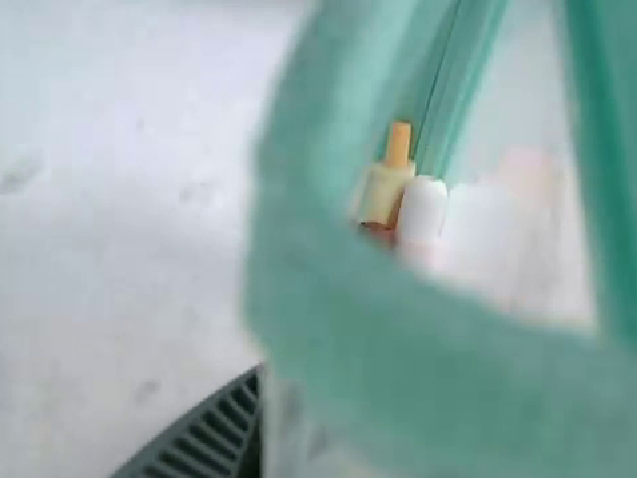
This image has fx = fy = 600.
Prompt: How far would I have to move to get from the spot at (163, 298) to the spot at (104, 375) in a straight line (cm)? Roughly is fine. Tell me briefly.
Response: ~4 cm

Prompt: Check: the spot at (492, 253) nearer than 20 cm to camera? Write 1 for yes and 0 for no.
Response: 0

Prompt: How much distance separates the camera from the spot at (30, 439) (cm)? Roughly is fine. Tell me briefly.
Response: Roughly 24 cm from the viewpoint.

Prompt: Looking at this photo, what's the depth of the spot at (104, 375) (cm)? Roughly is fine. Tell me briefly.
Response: The depth is 26 cm.

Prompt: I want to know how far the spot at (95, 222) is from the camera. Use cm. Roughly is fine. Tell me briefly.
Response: Close to 31 cm.

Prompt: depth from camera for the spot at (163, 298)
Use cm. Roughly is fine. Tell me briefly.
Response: I'd estimate 29 cm.

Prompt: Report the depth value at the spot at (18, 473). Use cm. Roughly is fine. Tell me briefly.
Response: The depth is 23 cm.

